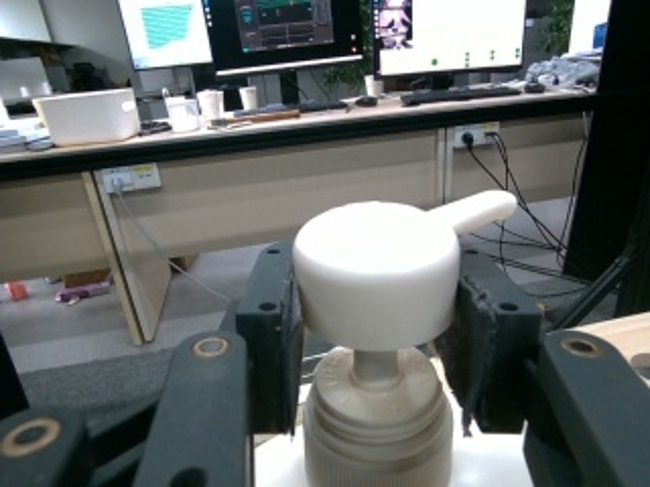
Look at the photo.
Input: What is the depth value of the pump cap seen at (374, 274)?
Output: 8.1 centimetres.
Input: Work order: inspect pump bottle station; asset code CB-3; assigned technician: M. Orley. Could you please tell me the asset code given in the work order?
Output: CB-3
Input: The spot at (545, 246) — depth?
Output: 193.4 centimetres.
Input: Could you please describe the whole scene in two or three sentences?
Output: In the foreground, a dark gripper has its jaws on either side of the white pump top of a dispenser bottle. Behind it is a long desk with monitors, cups, a white bin and other items. Cables hang down beneath the desk at the right.
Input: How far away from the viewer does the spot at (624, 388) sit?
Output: 6.1 centimetres.
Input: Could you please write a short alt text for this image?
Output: A dark robotic gripper around the white pump top of a bottle, with an office desk and monitors behind.
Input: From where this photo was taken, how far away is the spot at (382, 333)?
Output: 8.4 centimetres.
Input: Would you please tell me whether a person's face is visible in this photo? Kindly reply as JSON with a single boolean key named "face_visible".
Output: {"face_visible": false}
